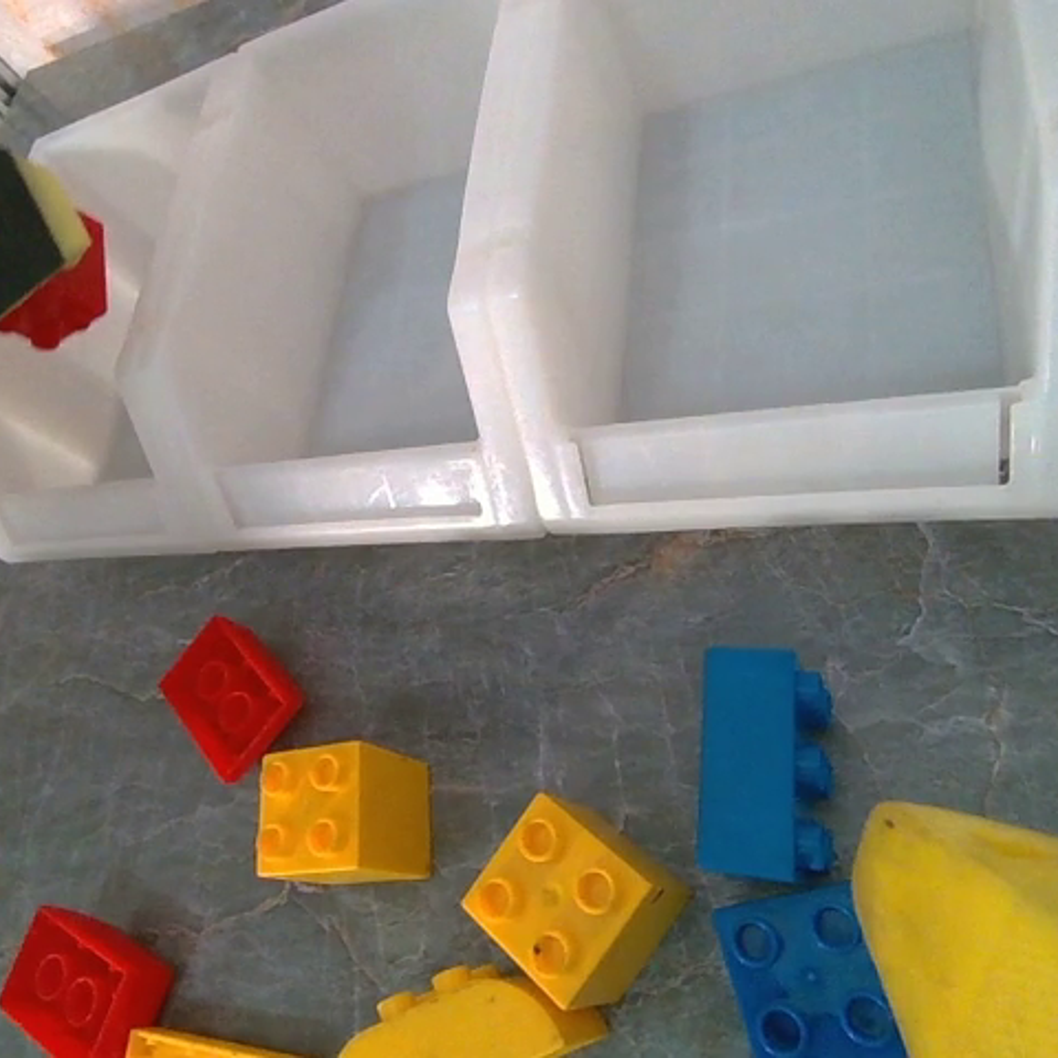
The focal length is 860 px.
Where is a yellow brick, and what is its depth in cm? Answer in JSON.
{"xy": [576, 904], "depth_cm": 18.1}
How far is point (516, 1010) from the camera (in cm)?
18.6
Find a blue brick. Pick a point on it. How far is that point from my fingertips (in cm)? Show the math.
Where the fingertips would meet: pixel (424, 845), depth ≈ 9.3 cm
Blue brick: pixel (761, 765), depth ≈ 18.1 cm
Forward = object depth - fingertip depth = 18.1 - 9.3 = 8.8 cm
Right of the fingertips ≈ 7.2 cm
Down from the fingertips ≈ 1.6 cm
Straight-line distance = √(forward² + right² + down²) = √(8.8² + 7.2² + 1.6²) = 11.5 cm
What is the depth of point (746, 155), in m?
0.280
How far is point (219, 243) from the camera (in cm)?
28.8
